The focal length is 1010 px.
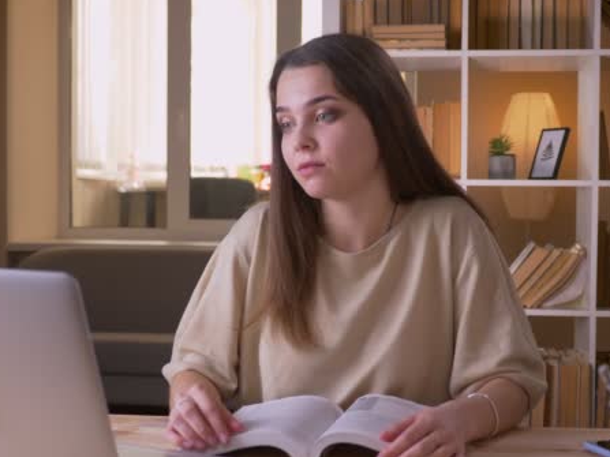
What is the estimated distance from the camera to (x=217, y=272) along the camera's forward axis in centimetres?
159

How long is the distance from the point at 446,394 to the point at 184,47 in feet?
14.1

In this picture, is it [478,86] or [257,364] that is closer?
[257,364]

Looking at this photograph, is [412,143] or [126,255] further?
[126,255]

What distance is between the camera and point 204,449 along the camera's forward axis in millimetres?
1166

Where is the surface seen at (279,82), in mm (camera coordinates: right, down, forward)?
(-40, -228, 1572)

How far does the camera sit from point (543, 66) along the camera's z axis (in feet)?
10.5

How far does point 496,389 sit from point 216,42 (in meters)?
4.48

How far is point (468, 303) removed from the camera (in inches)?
58.1

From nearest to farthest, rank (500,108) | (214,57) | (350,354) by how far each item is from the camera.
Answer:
(350,354), (500,108), (214,57)

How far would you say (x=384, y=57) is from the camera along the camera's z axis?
1.56m

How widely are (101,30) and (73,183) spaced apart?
35.1 inches

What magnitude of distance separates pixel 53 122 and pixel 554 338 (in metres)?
3.09

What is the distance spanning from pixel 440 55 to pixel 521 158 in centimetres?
68

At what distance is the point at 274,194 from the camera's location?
160 centimetres

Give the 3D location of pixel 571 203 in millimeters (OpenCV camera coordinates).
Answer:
(1192, -110, 4497)

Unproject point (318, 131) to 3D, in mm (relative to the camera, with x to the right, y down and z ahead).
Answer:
(20, -143, 1482)

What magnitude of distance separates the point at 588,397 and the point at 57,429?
239 cm

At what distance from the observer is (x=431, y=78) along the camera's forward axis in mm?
4335

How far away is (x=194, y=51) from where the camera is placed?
5.60m

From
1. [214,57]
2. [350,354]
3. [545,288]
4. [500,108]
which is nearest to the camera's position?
[350,354]

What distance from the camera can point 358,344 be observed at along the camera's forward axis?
150 cm

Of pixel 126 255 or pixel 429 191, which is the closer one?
pixel 429 191
